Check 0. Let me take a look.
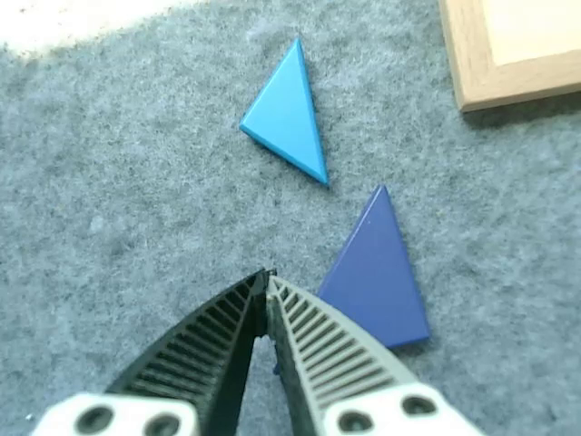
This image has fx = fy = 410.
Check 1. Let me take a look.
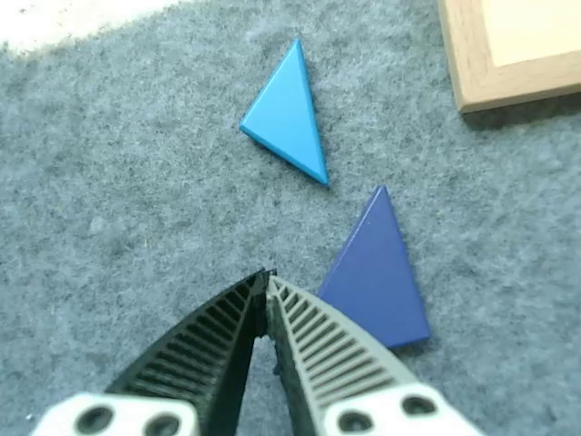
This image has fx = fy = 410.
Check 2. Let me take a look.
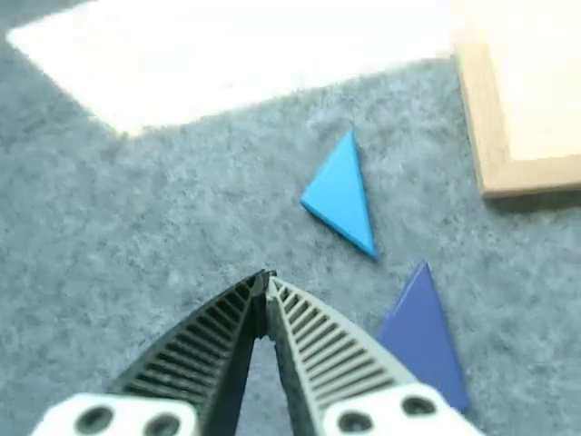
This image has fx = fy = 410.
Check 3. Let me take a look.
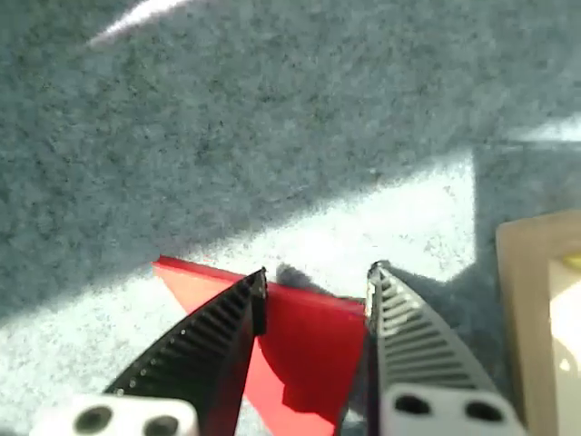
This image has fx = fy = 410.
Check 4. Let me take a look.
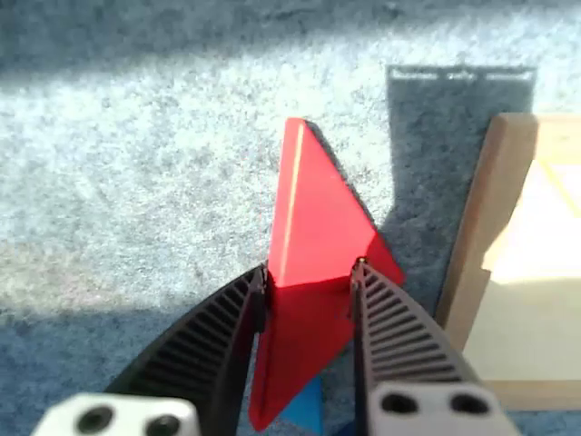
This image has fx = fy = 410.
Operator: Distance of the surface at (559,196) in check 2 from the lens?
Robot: 14.0 centimeters
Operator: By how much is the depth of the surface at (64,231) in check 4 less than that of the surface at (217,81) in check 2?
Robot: 4.4 centimeters
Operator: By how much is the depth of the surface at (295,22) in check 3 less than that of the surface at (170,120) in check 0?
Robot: 5.0 centimeters
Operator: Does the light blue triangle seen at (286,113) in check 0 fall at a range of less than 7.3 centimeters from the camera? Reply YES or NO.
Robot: NO
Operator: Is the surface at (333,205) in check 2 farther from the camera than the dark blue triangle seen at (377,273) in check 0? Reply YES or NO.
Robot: YES
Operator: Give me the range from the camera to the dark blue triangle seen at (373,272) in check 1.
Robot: 12.0 centimeters
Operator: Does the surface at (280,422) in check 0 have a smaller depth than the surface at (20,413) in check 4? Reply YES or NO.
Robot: YES
